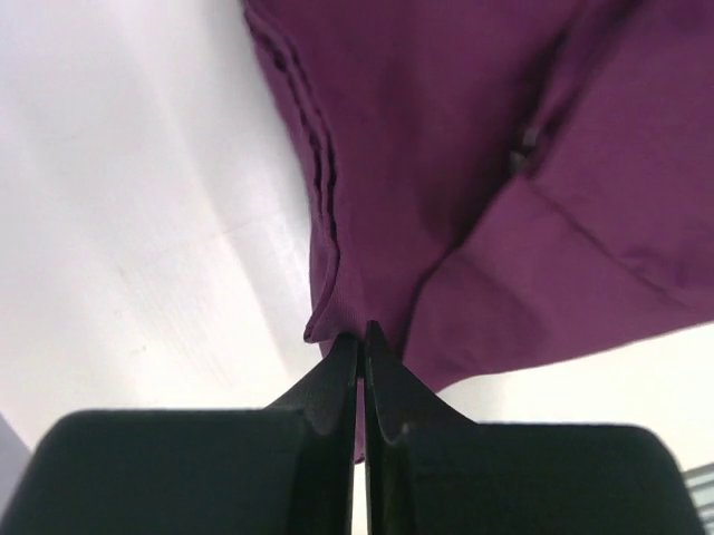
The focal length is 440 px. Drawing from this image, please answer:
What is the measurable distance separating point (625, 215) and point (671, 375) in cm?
19.0

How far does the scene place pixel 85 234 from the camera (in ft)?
0.905

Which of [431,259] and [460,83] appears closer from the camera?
[460,83]

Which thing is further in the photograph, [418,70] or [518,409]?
[518,409]

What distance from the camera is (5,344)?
0.299m

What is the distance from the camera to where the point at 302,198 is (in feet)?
0.917

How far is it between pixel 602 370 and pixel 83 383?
0.401m

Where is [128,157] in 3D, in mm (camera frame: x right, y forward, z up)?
(-143, 261, 69)

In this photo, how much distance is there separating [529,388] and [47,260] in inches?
14.23

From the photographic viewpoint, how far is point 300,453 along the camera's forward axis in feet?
0.115

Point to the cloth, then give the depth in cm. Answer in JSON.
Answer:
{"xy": [445, 167], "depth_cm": 26.0}

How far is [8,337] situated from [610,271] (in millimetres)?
402

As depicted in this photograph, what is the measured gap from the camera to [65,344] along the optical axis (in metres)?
0.303

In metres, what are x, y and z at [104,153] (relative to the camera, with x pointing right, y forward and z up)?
(-0.157, 0.259, 0.071)

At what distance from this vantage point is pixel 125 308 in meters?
0.296

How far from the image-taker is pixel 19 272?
0.281 metres

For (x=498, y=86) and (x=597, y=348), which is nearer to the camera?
(x=498, y=86)

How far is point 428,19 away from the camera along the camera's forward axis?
22.8 centimetres
